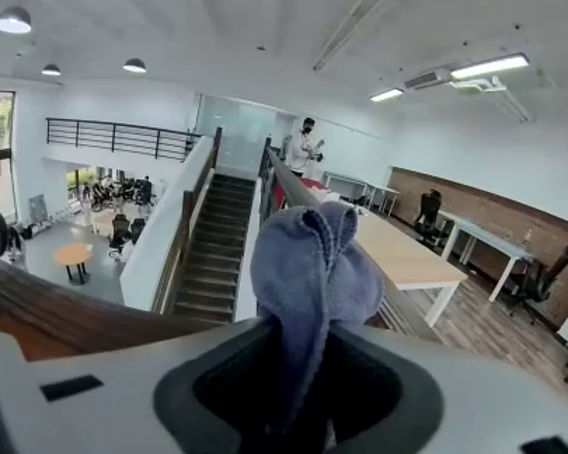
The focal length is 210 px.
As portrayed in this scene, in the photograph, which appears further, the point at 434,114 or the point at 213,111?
the point at 213,111

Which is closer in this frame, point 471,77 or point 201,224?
point 471,77

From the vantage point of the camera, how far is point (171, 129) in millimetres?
5631

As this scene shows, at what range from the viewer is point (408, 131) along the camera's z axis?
5.196m

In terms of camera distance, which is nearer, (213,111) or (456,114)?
(456,114)

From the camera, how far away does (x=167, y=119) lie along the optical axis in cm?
549.7

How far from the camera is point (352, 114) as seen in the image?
5.586m

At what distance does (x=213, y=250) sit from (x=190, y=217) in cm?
88.4

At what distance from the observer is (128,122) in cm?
530.1

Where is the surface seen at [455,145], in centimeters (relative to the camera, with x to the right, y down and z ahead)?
(376.3, -179.3, 366.1)

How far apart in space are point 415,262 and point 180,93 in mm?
6921

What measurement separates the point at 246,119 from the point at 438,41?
627.3 centimetres

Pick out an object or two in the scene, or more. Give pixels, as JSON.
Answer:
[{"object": "handrail", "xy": [45, 313]}, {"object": "cloth", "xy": [310, 269]}]

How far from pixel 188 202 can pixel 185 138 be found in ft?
9.155

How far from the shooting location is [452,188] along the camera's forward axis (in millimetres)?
3782

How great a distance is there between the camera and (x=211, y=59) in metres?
4.798

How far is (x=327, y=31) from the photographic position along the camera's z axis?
3.178 meters

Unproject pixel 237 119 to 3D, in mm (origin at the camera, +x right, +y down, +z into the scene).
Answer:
(-1690, -3810, 7001)
